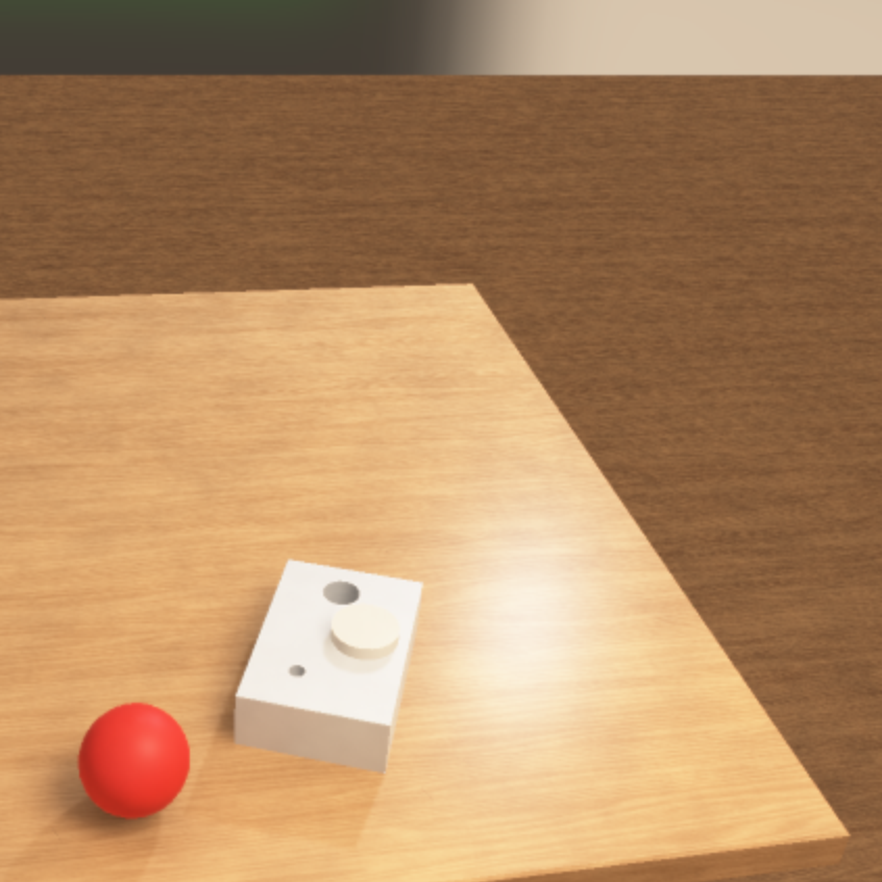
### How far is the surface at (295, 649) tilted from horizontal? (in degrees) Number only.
0

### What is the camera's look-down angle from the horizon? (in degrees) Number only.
31

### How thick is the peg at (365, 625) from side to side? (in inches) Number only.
2

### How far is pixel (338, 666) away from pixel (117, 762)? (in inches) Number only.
7

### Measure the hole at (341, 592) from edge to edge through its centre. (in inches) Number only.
1

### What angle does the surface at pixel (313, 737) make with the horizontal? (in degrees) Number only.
90

